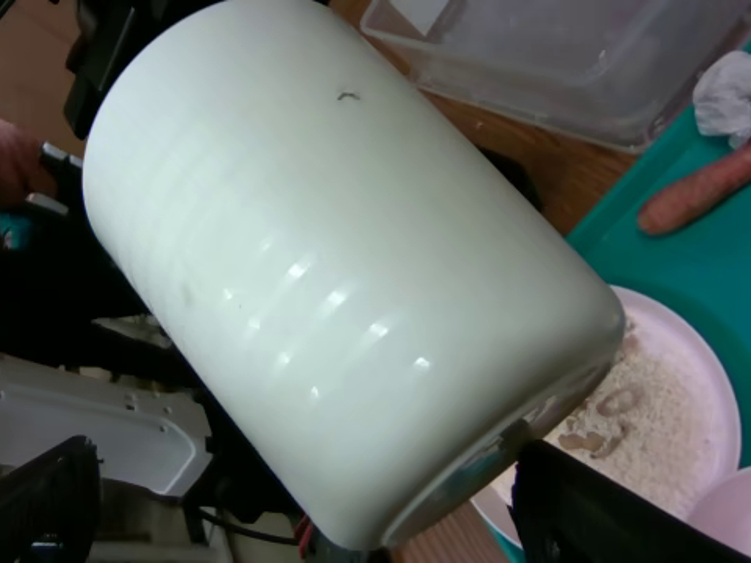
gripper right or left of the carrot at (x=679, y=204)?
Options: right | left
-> left
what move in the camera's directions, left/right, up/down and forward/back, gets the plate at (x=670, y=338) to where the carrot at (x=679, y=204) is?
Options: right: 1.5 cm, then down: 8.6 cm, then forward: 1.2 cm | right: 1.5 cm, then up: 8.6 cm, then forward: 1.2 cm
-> right: 1.5 cm, then up: 8.6 cm, then forward: 1.2 cm
